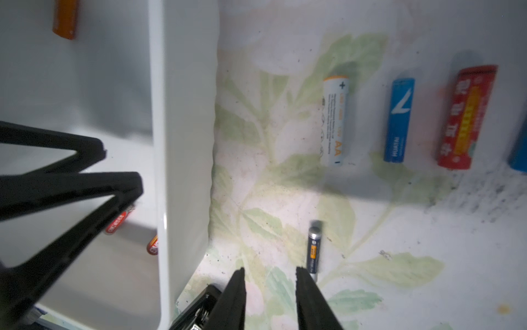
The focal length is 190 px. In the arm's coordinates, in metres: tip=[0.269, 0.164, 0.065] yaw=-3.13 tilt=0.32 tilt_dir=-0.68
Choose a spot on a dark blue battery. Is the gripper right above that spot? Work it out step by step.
Dark blue battery: pixel (313, 250)
Where the gripper would land: (283, 221)
Offset right in the image ≈ 0.024 m
Offset up in the image ≈ -0.015 m
Image right, in the arm's axes = (cos(yaw), sin(yaw)) = (cos(-3.13), sin(-3.13)) = (-1.000, -0.012)
Image up, in the arm's axes = (-sin(yaw), cos(yaw)) = (0.012, -1.000)
Move = offset right · image right + offset up · image up = 0.024 · (-1.000, -0.012) + (-0.015) · (0.012, -1.000) = (-0.024, 0.015) m
Goal = tip + move = (0.269, 0.164) + (-0.024, 0.015) = (0.245, 0.179) m
Distance to move = √((-0.024)² + 0.015²) = 0.028 m
Lined up (within 0.02 m)? 0.028 ≥ 0.02, so no
